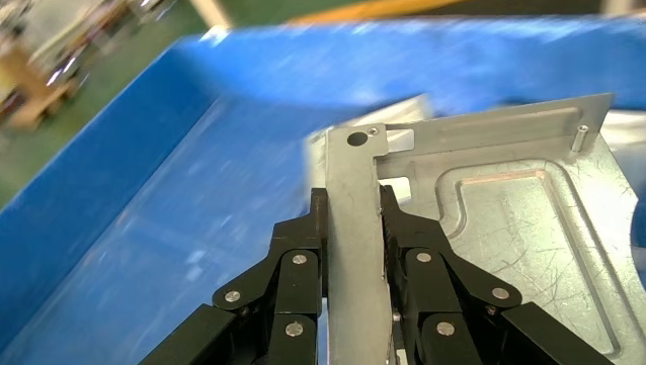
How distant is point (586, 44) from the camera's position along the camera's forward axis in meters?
0.290

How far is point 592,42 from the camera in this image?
0.288 metres

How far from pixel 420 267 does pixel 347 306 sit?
0.030m

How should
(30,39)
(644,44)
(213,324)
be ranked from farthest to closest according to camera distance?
(30,39) > (644,44) > (213,324)

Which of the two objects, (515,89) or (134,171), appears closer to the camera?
(515,89)

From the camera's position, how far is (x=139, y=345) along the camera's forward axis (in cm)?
35.7

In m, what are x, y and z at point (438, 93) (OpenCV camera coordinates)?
(0.101, -0.077, 0.387)

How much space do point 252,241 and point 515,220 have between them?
256 millimetres

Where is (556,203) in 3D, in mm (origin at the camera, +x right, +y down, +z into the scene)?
(96, 9, 179)

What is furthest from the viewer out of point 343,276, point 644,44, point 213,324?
point 644,44

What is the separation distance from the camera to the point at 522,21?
0.313 m

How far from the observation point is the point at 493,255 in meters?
0.172

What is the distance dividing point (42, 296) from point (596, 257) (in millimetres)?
480

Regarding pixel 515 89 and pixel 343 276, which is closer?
pixel 343 276

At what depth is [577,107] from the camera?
0.623 ft

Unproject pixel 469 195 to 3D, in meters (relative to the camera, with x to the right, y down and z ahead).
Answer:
(0.063, 0.006, 0.190)

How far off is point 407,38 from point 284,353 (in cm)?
33.2

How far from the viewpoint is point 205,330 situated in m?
0.095

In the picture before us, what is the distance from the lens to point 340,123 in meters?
0.448

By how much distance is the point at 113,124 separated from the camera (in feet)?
1.555

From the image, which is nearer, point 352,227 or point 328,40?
point 352,227

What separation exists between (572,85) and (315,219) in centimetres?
26.1

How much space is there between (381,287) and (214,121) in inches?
17.38
